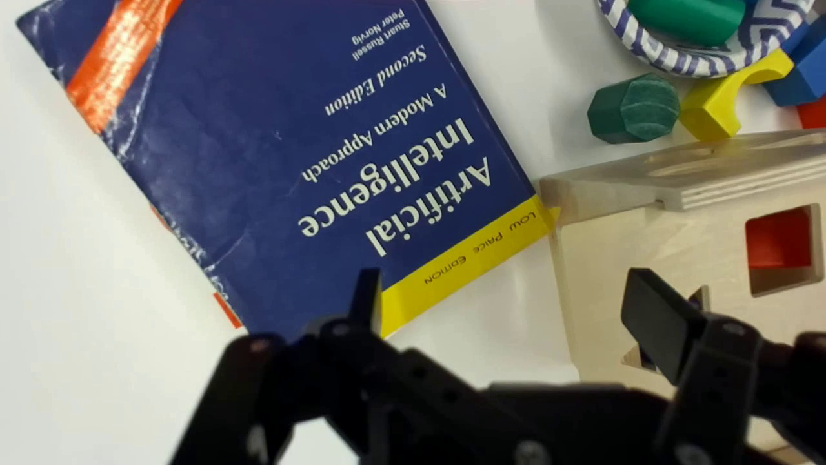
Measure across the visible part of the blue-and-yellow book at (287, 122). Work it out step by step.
True span ≈ 18.3 cm
Opposite edges: (154, 207), (439, 26)
Span in pixels = √((439 − 154)² + (207 − 26)²) = 338 px
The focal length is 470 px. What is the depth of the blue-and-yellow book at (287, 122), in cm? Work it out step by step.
Distance = focal length × true span / span in pixels = 470 × 18.3 / 338 = 25.4 cm
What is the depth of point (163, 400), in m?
0.32
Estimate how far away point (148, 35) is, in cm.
24.4
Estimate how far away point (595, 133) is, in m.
0.33
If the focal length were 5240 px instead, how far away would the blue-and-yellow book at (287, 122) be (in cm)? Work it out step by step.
Distance = focal length × true span / span in pixels = 5240 × 18.3 / 338 = 283.7 cm
